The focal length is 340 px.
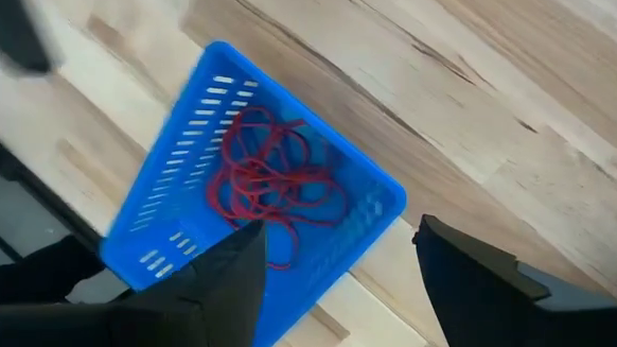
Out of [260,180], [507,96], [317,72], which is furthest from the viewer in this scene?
[260,180]

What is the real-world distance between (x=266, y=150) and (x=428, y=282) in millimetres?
149

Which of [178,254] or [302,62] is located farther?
[178,254]

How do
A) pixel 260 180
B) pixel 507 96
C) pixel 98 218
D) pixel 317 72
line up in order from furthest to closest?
pixel 98 218, pixel 260 180, pixel 317 72, pixel 507 96

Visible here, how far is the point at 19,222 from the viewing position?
161.7 centimetres

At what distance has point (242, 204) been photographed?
0.782ft

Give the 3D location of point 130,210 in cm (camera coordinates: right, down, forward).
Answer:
(-10.1, 2.1, 19.6)

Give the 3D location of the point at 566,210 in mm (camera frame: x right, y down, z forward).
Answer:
(140, 20, 182)

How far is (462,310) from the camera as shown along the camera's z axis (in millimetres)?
78

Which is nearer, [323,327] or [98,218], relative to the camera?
[323,327]

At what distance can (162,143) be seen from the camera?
0.582ft

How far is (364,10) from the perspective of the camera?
0.615 feet

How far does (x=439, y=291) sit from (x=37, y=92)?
322mm

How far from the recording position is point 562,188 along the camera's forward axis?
180 millimetres

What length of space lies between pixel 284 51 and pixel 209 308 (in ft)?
0.571

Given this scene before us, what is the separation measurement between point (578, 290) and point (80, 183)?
1.060 ft

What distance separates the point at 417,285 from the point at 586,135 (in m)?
0.125

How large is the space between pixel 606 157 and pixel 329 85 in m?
0.150

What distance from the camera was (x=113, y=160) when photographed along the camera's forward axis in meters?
0.266

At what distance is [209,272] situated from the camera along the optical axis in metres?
0.070

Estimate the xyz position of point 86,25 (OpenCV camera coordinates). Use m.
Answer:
(-0.156, -0.104, 0.243)

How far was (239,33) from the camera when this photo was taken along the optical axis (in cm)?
21.1

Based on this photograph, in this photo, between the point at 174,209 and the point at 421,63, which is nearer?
the point at 421,63
